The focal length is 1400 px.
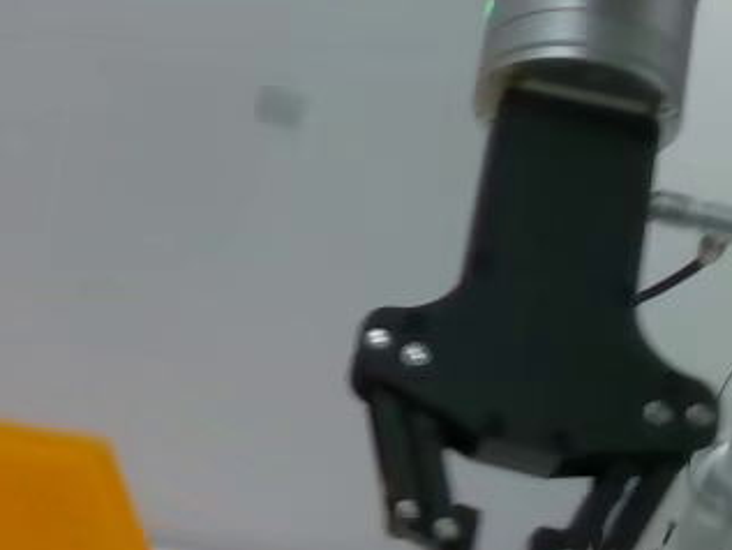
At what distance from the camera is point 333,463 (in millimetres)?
800

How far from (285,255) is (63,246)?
0.442ft

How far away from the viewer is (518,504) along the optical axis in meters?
0.785

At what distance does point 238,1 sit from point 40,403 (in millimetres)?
265

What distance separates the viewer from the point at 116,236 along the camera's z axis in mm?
816

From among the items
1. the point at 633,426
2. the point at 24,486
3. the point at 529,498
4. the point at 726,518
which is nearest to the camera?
the point at 633,426

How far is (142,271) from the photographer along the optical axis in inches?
32.06

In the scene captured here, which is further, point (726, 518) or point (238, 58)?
point (726, 518)

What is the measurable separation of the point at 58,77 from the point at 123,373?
179 millimetres

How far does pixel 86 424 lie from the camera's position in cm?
82.5

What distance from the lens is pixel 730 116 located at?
2.435 meters

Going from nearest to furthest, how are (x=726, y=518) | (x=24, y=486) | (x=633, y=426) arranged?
(x=633, y=426), (x=24, y=486), (x=726, y=518)

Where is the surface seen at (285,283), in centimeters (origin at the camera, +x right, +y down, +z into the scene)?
(-4.6, 0.5, 80.0)

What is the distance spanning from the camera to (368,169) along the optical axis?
789 mm

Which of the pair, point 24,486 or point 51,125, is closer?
point 24,486

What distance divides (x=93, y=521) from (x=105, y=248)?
34.3cm

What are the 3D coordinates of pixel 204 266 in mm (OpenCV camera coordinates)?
(-93, -4, 807)

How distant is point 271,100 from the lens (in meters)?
0.797

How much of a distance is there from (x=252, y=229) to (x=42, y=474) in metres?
0.322

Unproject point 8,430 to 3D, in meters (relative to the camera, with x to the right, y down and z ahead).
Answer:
(-0.130, 0.057, 0.507)

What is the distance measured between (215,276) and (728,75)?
1804 millimetres

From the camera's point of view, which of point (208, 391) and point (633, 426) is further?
point (208, 391)

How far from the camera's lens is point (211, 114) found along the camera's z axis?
2.635ft
